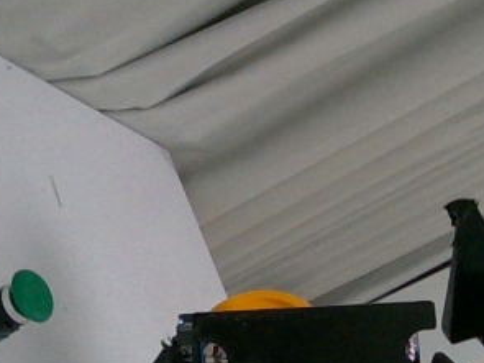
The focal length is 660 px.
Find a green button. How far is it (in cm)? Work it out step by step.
Pixel: (31, 296)
Endpoints: (13, 277), (50, 315)
Size in the image = √((50 - 13)² + (315 - 277)²) = 53 px
True size ≈ 3.6 cm
Depth = focal length × true size / size in the image = 660 × 3.6 / 53 = 44.8 cm
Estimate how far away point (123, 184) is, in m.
0.843
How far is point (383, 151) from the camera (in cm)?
115.7
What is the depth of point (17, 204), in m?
0.602
